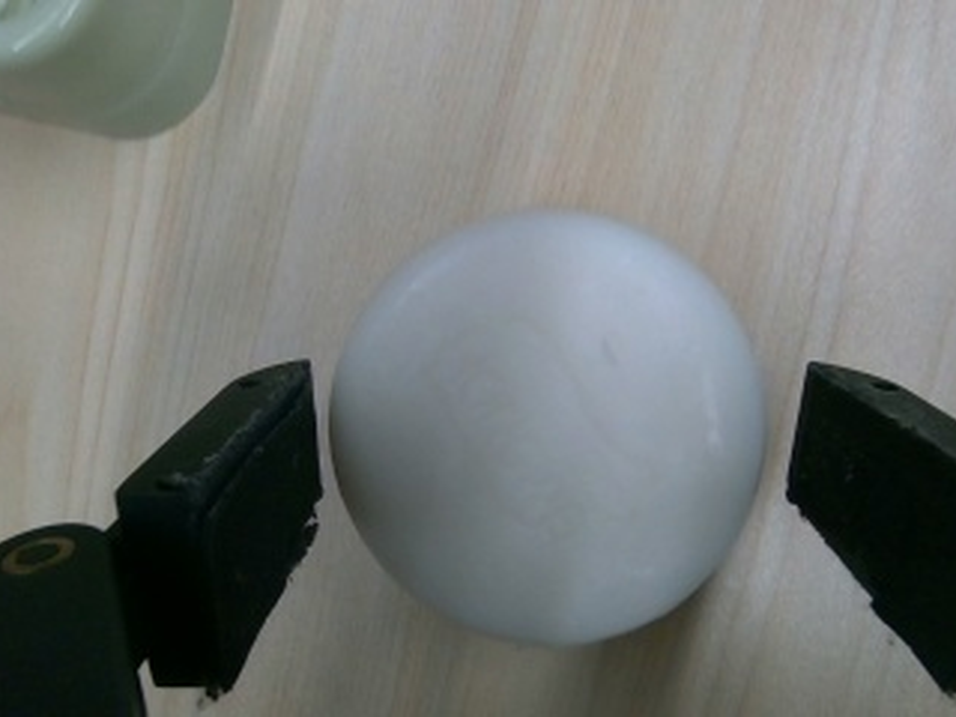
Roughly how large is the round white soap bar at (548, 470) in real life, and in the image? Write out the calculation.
Physical span ≈ 6.1 cm
Edge pixels: (548, 213), (548, 643)
Apparent span = 643 - 213 = 430 px
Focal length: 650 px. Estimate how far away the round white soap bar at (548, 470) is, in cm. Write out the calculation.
Depth = focal length · physical span / apparent span = 650 · 6.1 / 430 = 9.2 cm
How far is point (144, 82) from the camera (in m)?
0.120
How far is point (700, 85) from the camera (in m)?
0.123
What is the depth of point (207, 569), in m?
0.066
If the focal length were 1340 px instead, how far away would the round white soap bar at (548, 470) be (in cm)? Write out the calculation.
Depth = focal length · physical span / apparent span = 1340 · 6.1 / 430 = 19.0 cm
